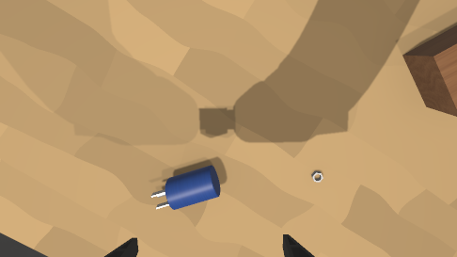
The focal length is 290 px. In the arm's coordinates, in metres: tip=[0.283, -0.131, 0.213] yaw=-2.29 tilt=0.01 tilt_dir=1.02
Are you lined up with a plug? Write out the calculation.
Plug: pixel (190, 188)
Going straight down, the gripper lands at: (223, 159)
Gap right in the picture ≈ -0.029 m
Gap up in the picture ≈ -0.016 m
Picture right, in the arm's axes = (cos(yaw), sin(yaw)) = (cos(-2.29), sin(-2.29)) = (-0.659, -0.752)
Picture up, in the arm's axes = (-sin(yaw), cos(yaw)) = (0.752, -0.659)
Move = gap right · picture right + gap up · picture up = -0.029 · (-0.659, -0.752) + (-0.016) · (0.752, -0.659) = (0.007, 0.032) m
Target = tip + move = (0.283, -0.131) + (0.007, 0.032) = (0.290, -0.099) m
Length of the move = √(0.007² + 0.032²) = 0.033 m
Lined up (within 0.02 m)? 0.033 ≥ 0.02, so no
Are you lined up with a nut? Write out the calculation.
Nut: pixel (319, 179)
Going straight down, the gripper lands at: (223, 159)
Gap right in the picture ≈ 0.096 m
Gap up in the picture ≈ -0.022 m
Picture right, in the arm's axes = (cos(yaw), sin(yaw)) = (cos(-2.29), sin(-2.29)) = (-0.659, -0.752)
Picture up, in the arm's axes = (-sin(yaw), cos(yaw)) = (0.752, -0.659)
Move = gap right · picture right + gap up · picture up = 0.096 · (-0.659, -0.752) + (-0.022) · (0.752, -0.659) = (-0.080, -0.058) m
Target = tip + move = (0.283, -0.131) + (-0.080, -0.058) = (0.203, -0.189) m
Length of the move = √((-0.080)² + (-0.058)²) = 0.099 m
Lined up (within 0.02 m)? 0.099 ≥ 0.02, so no
